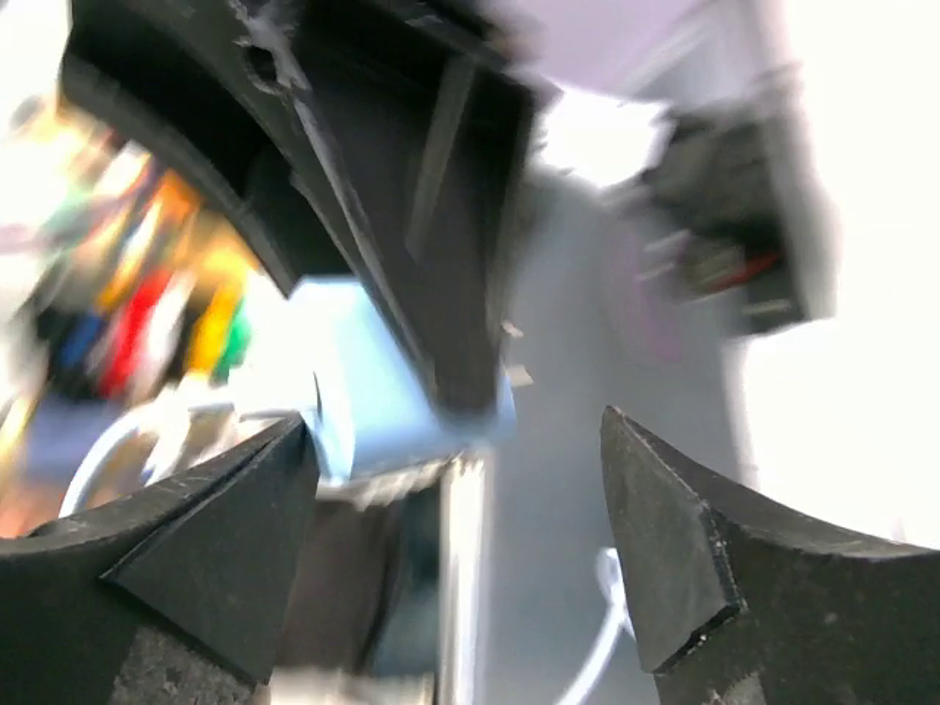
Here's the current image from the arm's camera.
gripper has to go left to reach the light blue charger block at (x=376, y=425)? yes
